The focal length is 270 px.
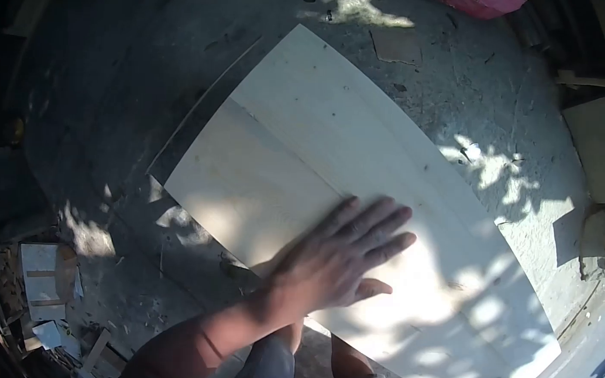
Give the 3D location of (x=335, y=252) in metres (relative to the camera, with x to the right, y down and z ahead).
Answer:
(0.040, 0.077, 0.310)

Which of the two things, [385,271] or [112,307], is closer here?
[385,271]

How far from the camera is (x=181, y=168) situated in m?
0.340

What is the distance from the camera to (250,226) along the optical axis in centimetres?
34.5

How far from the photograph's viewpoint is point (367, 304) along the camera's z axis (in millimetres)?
350

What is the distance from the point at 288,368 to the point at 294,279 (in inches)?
14.65

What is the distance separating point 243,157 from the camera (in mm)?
332

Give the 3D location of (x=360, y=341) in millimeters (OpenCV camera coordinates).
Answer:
(90, 242, 363)

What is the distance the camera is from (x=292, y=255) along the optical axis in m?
0.329

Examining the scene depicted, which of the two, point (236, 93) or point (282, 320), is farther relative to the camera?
point (236, 93)

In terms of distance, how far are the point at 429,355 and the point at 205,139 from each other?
0.503 meters

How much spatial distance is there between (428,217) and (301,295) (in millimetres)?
194

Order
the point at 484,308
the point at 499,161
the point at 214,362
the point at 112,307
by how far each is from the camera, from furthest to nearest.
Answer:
the point at 112,307 → the point at 499,161 → the point at 484,308 → the point at 214,362

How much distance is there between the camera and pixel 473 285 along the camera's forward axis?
1.082ft

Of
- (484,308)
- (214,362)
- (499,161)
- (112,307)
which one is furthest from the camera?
(112,307)

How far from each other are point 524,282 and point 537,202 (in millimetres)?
867

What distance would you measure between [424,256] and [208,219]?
11.97 inches

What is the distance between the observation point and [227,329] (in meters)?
0.283

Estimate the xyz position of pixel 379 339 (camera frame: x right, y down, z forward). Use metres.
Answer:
(0.122, 0.240, 0.360)

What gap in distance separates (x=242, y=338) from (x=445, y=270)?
0.967ft

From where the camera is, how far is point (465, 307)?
1.108ft

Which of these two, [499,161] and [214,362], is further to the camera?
[499,161]

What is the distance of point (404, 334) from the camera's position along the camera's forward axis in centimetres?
35.4
